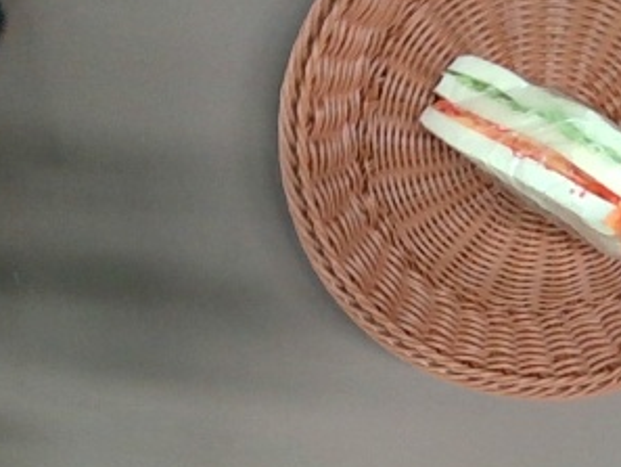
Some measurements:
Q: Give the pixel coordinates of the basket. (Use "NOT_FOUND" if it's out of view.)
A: <550, 130>
